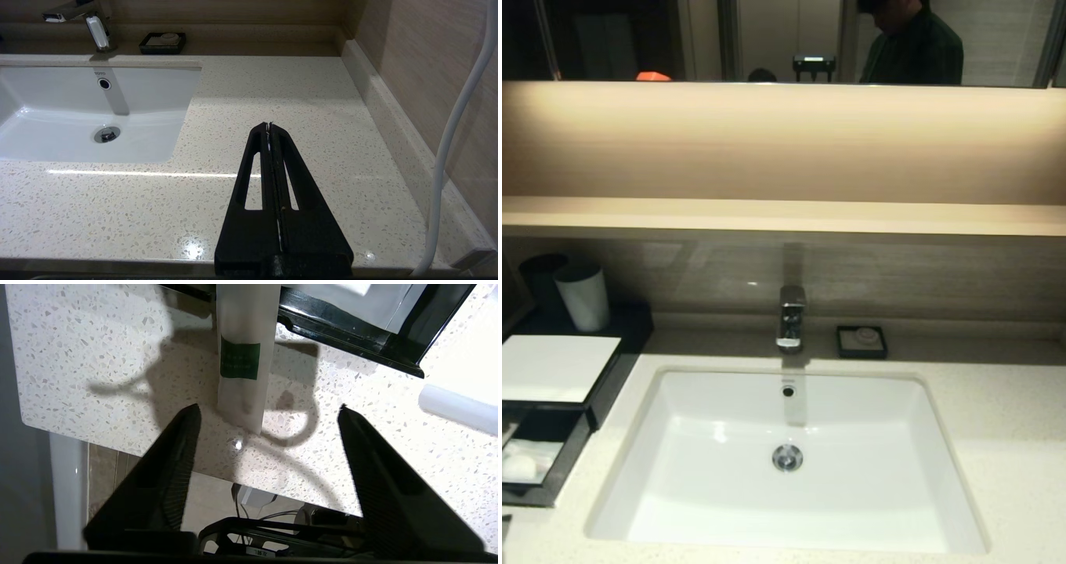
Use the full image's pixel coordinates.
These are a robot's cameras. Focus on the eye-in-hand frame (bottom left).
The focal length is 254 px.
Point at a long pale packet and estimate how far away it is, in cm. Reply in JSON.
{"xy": [241, 354], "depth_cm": 15.1}
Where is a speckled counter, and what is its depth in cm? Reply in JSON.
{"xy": [97, 362], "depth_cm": 19.8}
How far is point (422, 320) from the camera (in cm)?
15.0
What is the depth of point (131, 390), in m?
0.209
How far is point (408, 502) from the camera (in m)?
0.072
